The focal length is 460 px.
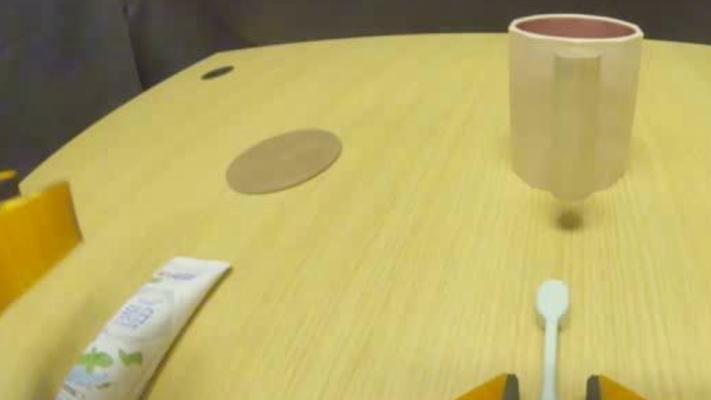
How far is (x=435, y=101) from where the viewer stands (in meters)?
0.39

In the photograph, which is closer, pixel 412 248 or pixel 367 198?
pixel 412 248

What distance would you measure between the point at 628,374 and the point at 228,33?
32.76 inches

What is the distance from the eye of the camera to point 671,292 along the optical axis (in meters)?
0.16

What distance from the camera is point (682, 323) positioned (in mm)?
143

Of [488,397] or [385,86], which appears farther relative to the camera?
[385,86]

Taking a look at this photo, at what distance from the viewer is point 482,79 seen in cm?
42.1

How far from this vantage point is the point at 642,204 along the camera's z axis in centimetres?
21.3

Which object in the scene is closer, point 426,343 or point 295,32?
point 426,343

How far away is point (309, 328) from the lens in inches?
8.03

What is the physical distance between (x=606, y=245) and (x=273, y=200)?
0.713 ft

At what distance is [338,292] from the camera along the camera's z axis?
0.22 m

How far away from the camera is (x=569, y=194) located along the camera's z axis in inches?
7.86

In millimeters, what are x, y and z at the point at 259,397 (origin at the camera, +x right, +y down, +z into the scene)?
(-52, 95, 177)

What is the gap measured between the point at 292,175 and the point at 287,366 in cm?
17.3

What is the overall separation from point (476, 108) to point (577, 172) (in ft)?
0.61

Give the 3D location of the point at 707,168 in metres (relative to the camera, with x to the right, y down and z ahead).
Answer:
(0.228, -0.025, 0.222)

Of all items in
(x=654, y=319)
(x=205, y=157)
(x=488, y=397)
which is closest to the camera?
(x=488, y=397)

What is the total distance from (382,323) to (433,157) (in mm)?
154

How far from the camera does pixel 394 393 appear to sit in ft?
0.54

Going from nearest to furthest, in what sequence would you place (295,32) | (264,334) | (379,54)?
(264,334) → (379,54) → (295,32)

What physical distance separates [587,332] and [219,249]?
8.62 inches

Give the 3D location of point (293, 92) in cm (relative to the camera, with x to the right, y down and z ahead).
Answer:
(-7.8, -13.3, 49.2)
